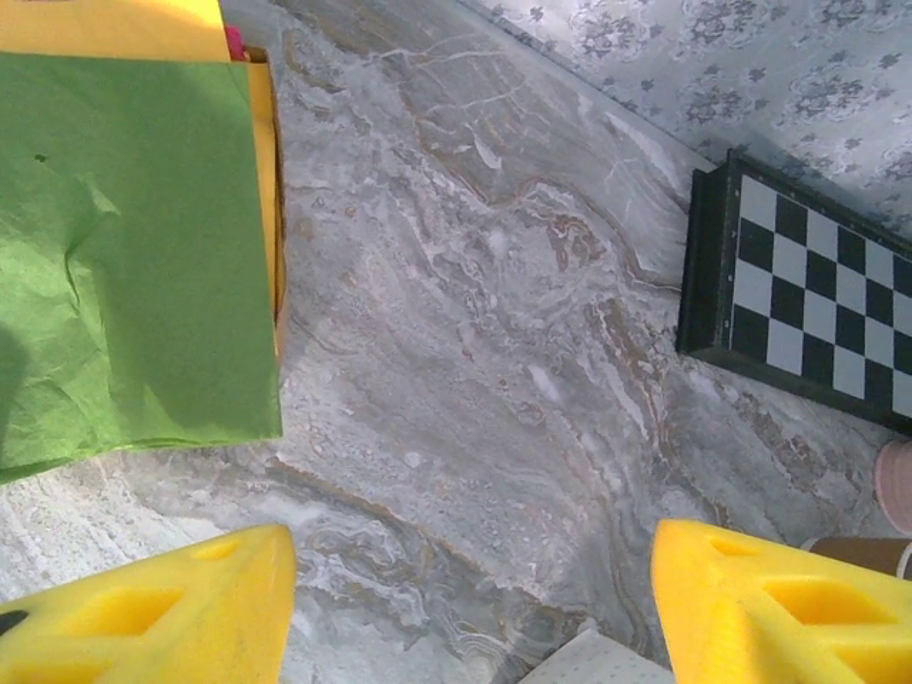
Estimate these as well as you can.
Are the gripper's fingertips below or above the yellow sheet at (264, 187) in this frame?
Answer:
below
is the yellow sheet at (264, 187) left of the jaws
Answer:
yes
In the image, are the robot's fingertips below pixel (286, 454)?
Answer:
yes
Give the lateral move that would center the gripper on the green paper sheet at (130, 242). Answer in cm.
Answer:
15.7 left
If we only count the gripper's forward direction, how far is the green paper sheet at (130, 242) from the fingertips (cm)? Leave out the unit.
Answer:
18.0
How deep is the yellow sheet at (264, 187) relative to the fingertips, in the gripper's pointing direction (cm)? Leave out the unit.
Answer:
24.6
